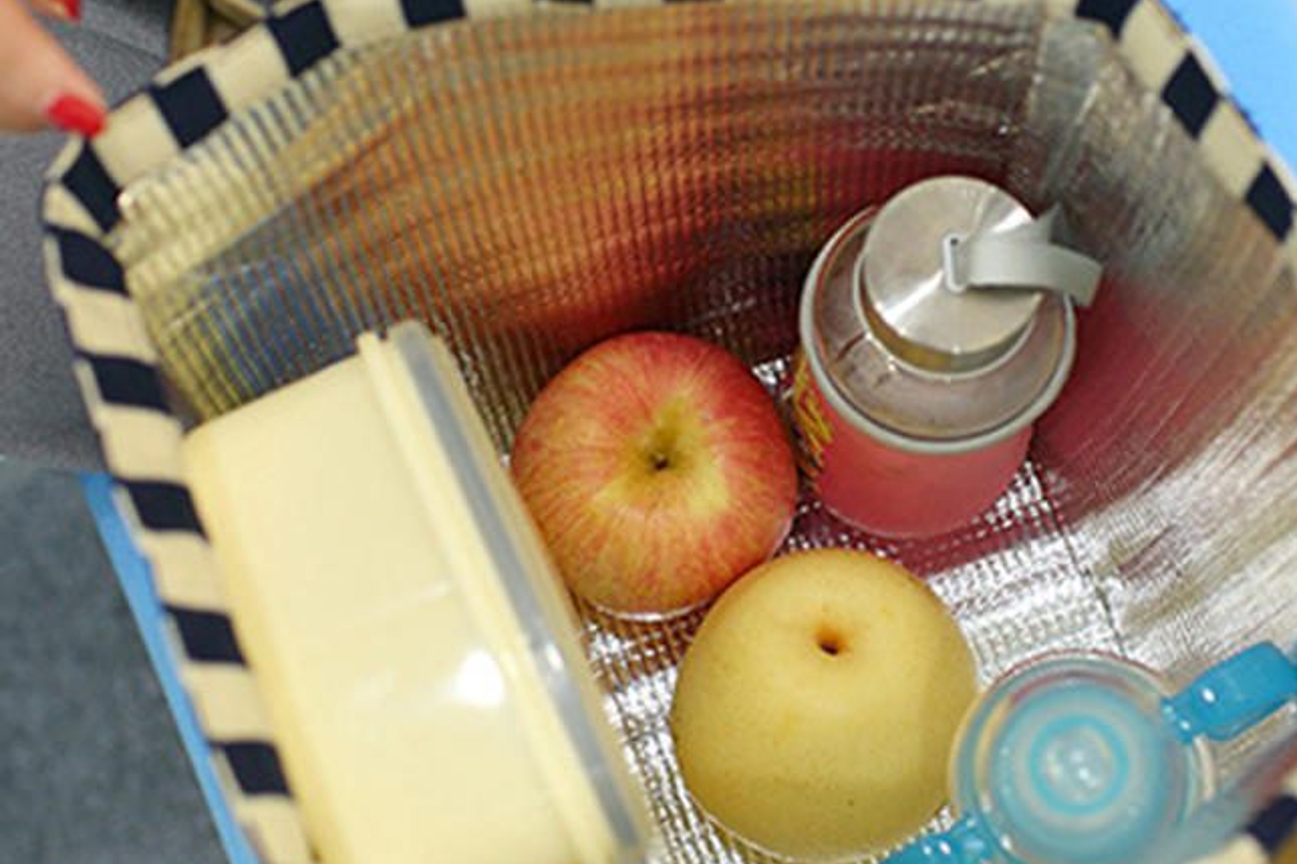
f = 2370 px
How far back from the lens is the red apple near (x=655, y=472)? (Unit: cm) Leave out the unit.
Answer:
65.8
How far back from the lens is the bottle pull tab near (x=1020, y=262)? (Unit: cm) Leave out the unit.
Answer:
59.3
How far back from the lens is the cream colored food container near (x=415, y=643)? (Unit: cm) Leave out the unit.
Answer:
55.2
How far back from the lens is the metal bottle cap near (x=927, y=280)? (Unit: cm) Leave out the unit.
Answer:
60.5
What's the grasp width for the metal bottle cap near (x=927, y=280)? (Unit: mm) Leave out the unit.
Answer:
47
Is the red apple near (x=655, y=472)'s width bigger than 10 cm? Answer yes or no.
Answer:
no
